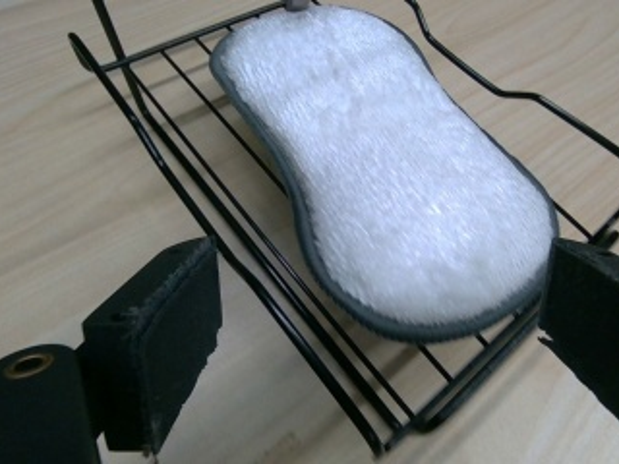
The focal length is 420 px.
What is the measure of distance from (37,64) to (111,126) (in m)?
0.063

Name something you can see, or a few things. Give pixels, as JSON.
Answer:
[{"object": "wire rack", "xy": [227, 236]}]

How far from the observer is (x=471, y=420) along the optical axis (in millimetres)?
158

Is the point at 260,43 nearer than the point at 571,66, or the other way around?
the point at 260,43

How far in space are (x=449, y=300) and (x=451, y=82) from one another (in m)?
0.173

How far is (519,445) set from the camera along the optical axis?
154 mm

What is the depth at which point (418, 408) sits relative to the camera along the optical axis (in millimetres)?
160

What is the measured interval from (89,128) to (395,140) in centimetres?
15.6

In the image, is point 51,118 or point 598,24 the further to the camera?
point 598,24

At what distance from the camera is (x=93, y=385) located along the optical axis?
0.222 ft

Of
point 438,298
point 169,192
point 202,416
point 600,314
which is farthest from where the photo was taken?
point 169,192

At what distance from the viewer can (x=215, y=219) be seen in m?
0.198

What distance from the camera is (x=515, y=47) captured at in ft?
0.892

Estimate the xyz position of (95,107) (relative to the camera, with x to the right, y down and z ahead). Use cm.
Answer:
(-11.0, -6.4, 22.6)

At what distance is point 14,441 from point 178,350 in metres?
0.029

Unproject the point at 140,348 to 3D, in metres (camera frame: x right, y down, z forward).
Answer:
(-0.025, 0.018, 0.066)

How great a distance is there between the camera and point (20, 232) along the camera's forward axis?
0.189 meters

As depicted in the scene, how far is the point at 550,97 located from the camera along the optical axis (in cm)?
25.0
